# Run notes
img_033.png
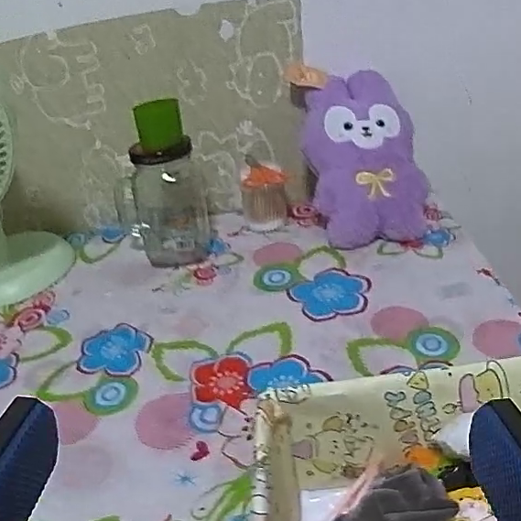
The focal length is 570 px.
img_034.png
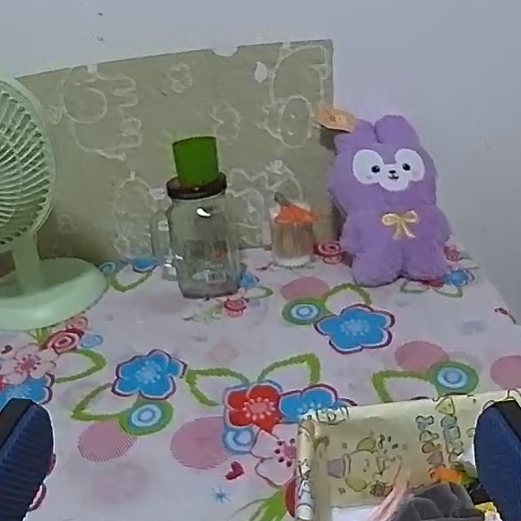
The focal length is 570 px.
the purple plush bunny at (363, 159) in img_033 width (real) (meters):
0.125
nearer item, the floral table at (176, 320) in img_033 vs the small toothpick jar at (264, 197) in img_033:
floral table
